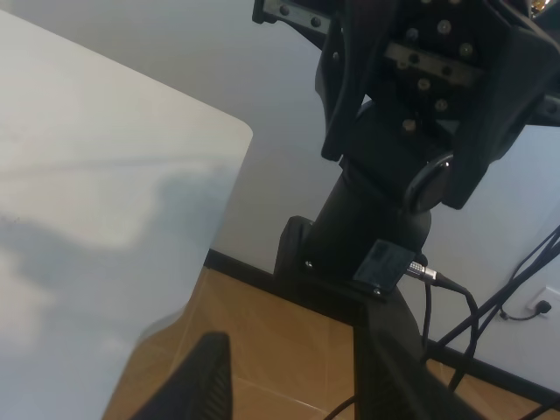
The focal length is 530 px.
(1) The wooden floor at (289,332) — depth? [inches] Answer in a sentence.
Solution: Measured from the camera, the wooden floor at (289,332) is 60.5 inches away.
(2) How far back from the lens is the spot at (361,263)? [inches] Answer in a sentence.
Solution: The camera is separated from the spot at (361,263) by 17.3 inches.
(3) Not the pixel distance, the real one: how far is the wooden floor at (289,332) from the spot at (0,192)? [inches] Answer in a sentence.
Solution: Measured point to point, the wooden floor at (289,332) and the spot at (0,192) are 47.0 inches apart.
